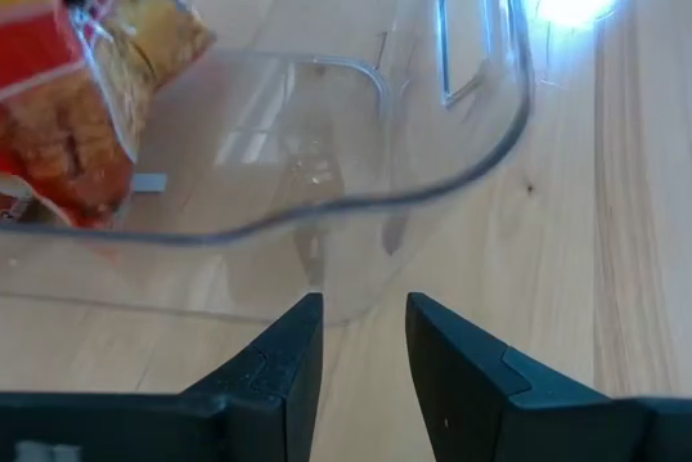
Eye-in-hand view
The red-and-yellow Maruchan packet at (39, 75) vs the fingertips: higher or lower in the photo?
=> higher
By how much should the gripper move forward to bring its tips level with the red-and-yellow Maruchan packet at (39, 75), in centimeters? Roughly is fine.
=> 3
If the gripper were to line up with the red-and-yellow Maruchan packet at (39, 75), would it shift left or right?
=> left
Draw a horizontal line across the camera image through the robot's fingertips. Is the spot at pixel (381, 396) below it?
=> yes
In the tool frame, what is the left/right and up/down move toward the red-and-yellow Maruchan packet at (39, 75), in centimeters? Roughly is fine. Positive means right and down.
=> (-9, -6)
